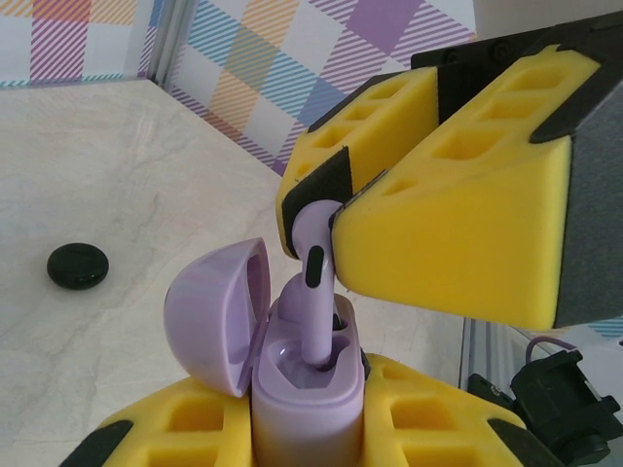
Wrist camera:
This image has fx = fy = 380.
Which has the larger depth value, the spot at pixel (x=286, y=134) or the spot at pixel (x=204, y=404)? Format: JSON
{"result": "spot at pixel (x=286, y=134)"}
Which object, the open case located at (x=292, y=383) or the spot at pixel (x=75, y=234), has more distance to the camera? Format: JSON
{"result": "spot at pixel (x=75, y=234)"}
The spot at pixel (x=21, y=401) vs the lavender earbud located at (x=314, y=282): is the first one nearer the camera? Format: JSON
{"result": false}
Need the farther of the spot at pixel (x=116, y=331) and the spot at pixel (x=212, y=284) from the camera. Format: JSON
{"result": "spot at pixel (x=116, y=331)"}
